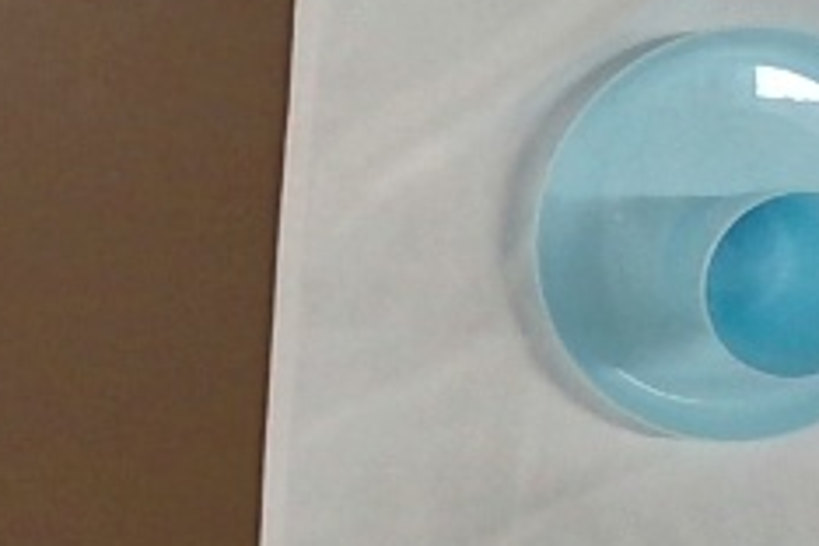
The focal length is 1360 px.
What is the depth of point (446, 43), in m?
0.60
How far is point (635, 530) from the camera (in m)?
0.64
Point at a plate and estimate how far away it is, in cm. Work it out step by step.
Location: (712, 113)
Endpoints: (742, 29), (742, 439)
Size in pixels = 439 − 29 = 410 px
Real size ≈ 18.4 cm
Depth = focal length × real size ÷ size in pixels = 1360 × 18.4 ÷ 410 = 61.0 cm
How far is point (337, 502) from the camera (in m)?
0.64
